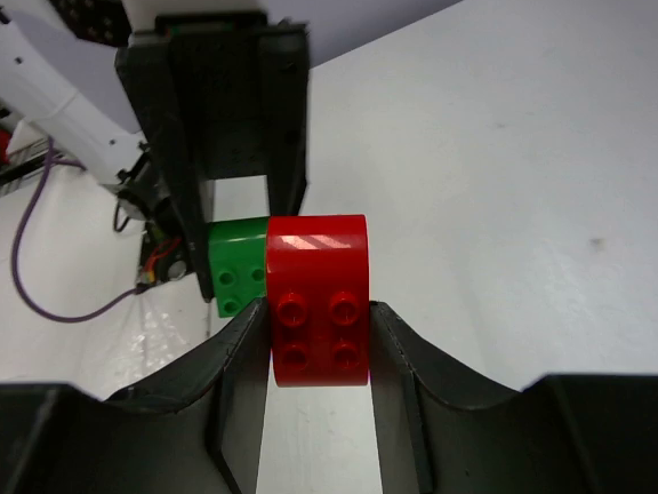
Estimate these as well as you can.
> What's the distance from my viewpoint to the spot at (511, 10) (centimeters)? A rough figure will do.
66 cm
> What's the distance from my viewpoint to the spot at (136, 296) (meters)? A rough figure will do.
0.64 m
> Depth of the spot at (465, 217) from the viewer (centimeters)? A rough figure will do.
50 cm
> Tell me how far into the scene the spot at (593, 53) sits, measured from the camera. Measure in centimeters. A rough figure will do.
56 cm
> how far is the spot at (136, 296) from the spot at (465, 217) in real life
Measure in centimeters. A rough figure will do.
46 cm
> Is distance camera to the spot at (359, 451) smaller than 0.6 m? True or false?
true
